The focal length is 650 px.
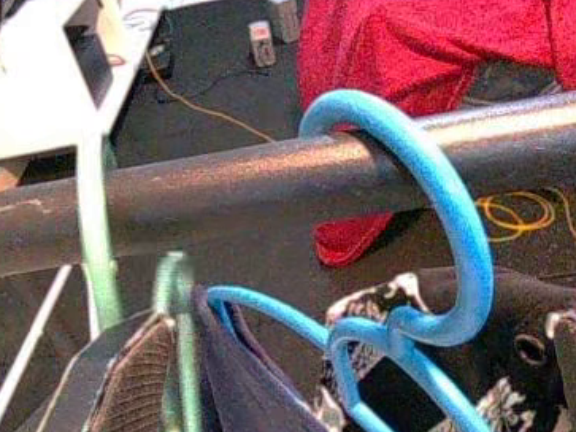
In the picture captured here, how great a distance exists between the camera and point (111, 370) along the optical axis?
0.085m

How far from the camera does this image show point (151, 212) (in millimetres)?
141

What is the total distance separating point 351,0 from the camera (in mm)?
1217

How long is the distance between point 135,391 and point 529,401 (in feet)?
0.463

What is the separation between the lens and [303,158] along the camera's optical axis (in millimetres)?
136

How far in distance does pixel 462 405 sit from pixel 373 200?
0.085 metres

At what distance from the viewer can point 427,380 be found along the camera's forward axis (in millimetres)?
194

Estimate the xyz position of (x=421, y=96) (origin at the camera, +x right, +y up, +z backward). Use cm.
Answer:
(21.0, 18.6, -102.7)

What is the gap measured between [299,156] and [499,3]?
1.007 meters

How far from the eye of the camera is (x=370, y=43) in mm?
1062

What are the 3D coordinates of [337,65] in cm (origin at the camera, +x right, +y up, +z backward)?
(8.9, 26.0, -115.9)

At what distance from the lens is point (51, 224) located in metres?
0.145

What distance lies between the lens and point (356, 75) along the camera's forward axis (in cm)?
108.7

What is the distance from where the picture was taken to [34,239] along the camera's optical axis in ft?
0.481

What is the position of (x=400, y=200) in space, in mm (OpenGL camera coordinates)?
(24, 3, -137)

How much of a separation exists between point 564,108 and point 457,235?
0.116 ft

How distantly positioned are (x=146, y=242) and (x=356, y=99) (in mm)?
55

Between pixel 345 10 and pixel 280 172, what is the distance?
1186mm
